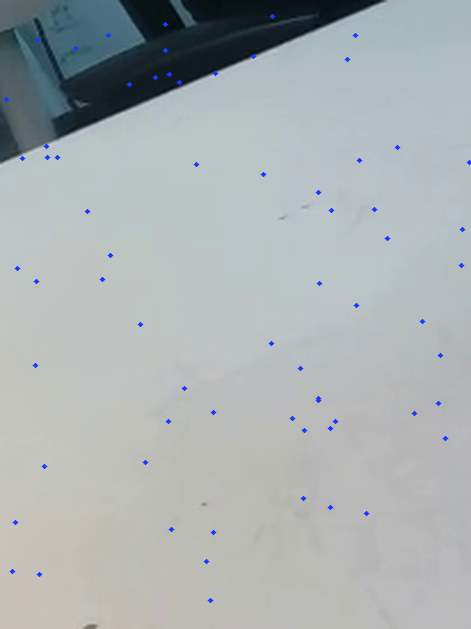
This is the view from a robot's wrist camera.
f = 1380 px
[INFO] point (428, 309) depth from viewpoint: 47.9 centimetres
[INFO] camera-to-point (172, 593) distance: 39.3 centimetres
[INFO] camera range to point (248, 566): 39.3 centimetres
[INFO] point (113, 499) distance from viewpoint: 44.3 centimetres
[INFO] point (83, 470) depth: 46.3 centimetres
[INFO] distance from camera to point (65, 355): 53.8 centimetres
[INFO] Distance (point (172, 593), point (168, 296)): 18.3 centimetres
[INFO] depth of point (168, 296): 55.5 centimetres
